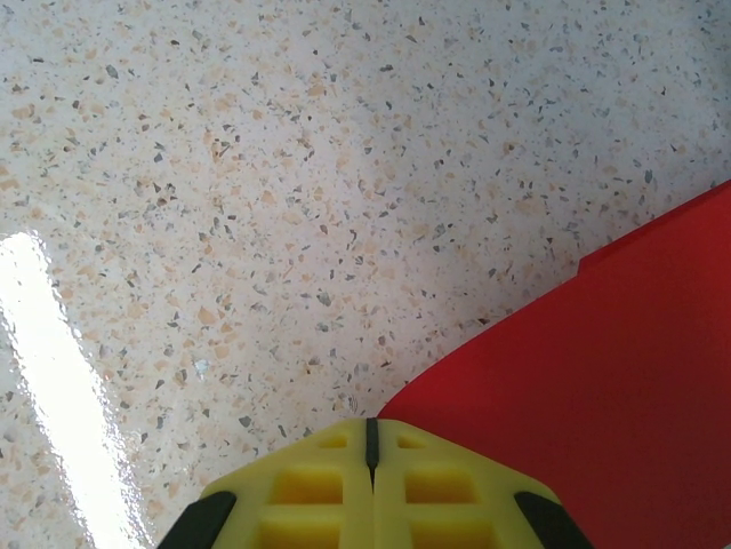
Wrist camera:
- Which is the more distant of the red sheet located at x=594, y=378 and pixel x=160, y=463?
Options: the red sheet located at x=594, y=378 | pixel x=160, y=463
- the red sheet located at x=594, y=378
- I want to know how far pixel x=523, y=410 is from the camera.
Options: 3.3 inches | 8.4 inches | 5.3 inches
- 5.3 inches
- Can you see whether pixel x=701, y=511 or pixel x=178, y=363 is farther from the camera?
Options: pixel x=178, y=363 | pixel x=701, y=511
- pixel x=701, y=511
